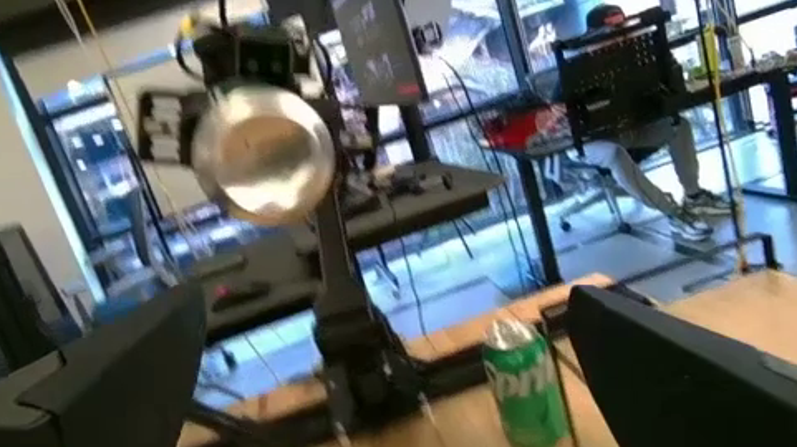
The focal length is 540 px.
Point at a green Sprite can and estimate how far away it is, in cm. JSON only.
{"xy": [517, 363], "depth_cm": 51.2}
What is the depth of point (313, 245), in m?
1.214
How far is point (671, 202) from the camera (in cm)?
277.0
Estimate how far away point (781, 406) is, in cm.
6.1
